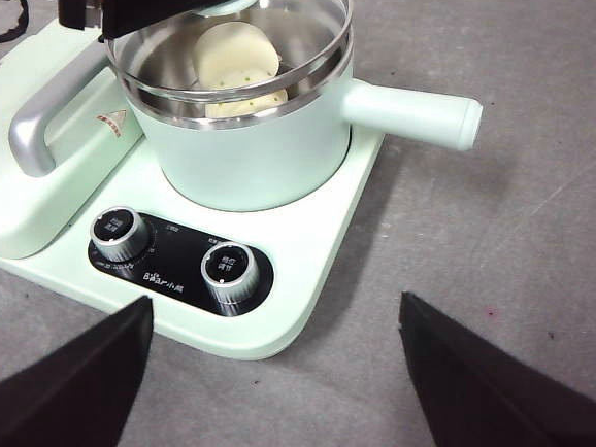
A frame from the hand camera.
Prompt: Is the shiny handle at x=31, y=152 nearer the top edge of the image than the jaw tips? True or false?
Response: True.

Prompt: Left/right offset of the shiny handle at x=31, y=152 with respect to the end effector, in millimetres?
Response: It comes to 163 mm to the left.

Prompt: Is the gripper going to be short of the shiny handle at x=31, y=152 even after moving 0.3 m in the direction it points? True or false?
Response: false

